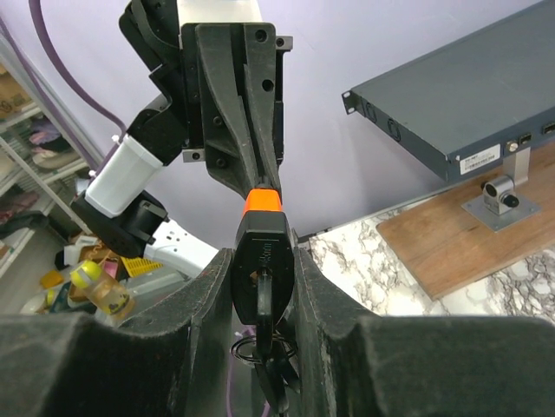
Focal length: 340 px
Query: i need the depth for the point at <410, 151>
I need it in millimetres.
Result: In this image, the depth of the point at <410, 151> is roughly 472 millimetres.
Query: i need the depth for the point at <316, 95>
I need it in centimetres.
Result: The estimated depth of the point at <316, 95> from the camera is 67.9 centimetres.
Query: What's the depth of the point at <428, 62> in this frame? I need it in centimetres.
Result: The distance between the lens and the point at <428, 62> is 57.4 centimetres.
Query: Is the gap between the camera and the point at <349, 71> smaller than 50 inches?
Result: yes
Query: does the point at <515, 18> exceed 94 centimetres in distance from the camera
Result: no
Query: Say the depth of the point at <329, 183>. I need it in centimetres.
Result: The camera sees the point at <329, 183> at a depth of 80.8 centimetres.
